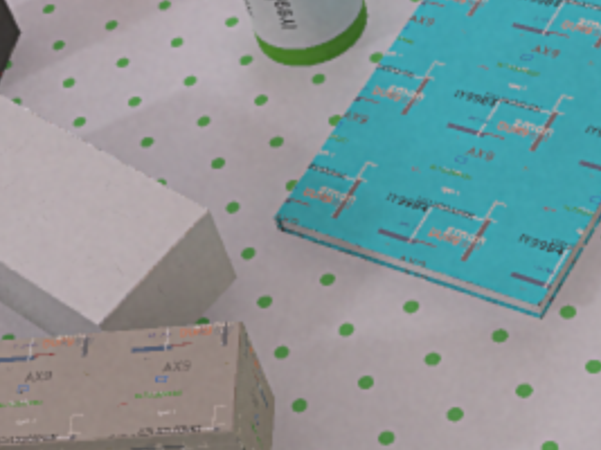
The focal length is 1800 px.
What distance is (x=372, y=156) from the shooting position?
958 mm

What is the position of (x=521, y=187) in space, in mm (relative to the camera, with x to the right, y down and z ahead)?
(110, -18, 923)

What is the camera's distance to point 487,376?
873 millimetres

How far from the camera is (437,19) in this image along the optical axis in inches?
39.69

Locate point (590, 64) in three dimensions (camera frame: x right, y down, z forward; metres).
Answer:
(0.150, -0.083, 0.964)

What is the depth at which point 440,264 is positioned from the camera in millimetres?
905

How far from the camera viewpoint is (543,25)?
0.988m

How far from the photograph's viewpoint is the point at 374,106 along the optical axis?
0.979m

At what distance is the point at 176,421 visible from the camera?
80.9 centimetres

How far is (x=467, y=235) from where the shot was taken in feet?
2.993

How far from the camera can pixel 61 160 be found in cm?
94.0
